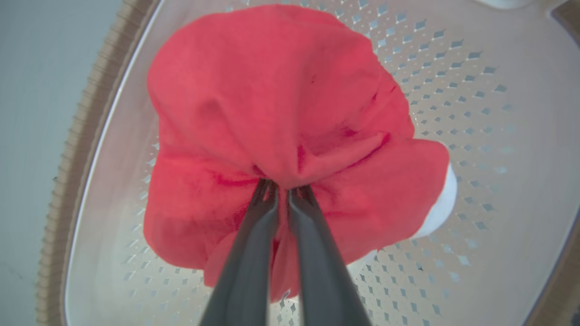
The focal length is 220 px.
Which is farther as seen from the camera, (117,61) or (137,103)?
(137,103)

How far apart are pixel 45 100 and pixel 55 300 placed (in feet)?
0.974

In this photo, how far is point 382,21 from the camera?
0.500 feet

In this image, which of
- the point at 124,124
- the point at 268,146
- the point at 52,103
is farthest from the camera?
the point at 52,103

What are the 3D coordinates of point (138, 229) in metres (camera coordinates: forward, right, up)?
(0.185, -0.131, -0.064)

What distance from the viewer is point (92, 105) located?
12.3 cm

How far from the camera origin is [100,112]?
12.9 centimetres

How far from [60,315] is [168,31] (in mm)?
191

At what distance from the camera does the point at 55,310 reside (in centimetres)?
12.4

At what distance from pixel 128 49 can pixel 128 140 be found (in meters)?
0.061

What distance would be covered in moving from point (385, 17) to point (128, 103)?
0.597 feet

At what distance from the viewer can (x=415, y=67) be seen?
16.2cm

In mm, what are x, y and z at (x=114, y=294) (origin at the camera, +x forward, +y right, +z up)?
(156, -131, -103)

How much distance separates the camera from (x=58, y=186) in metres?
0.123

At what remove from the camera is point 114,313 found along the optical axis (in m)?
0.147

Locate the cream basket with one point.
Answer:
[476, 90]

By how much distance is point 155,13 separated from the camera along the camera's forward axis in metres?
0.130

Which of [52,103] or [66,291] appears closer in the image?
[66,291]
